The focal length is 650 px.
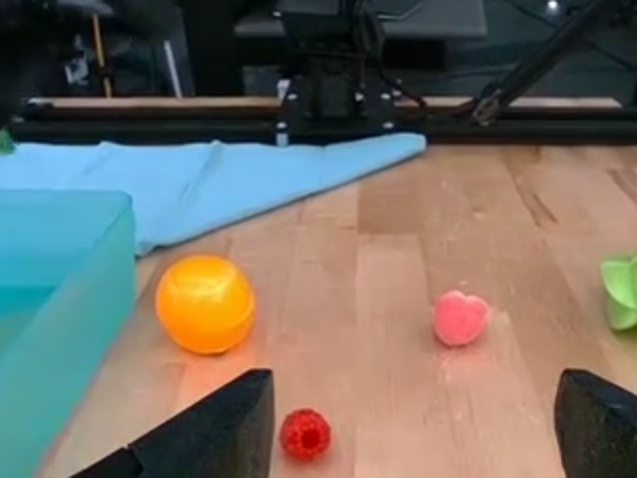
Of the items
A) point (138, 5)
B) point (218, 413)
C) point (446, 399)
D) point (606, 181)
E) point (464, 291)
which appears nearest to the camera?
point (218, 413)

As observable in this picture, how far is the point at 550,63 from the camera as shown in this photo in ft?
2.096

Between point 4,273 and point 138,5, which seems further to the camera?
point 4,273

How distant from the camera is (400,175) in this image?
603mm

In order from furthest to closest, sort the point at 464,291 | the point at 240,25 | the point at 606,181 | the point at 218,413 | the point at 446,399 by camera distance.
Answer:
the point at 240,25
the point at 606,181
the point at 464,291
the point at 446,399
the point at 218,413

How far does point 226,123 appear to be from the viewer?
0.707 m

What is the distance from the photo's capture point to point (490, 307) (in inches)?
15.99

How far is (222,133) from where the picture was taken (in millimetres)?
690

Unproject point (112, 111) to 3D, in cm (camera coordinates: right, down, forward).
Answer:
(-22.8, -14.1, 75.1)

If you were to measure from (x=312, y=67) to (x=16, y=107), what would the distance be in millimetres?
375

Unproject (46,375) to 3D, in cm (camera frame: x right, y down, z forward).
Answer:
(-12.3, 6.2, 29.7)

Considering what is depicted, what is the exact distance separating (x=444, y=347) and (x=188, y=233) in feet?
0.736

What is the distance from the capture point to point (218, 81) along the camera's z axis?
102.4 cm

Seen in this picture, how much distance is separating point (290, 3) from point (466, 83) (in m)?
0.436

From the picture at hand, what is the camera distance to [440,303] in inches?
14.65

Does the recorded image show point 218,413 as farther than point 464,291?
No

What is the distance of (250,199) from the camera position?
551 mm

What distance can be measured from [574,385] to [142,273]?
0.395 m

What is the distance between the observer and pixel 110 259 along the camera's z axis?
0.371 meters

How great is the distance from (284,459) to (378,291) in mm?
155

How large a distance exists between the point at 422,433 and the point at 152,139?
489 millimetres

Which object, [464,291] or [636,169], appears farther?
[636,169]

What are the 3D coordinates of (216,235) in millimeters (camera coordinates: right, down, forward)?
(-78, -2, 507)
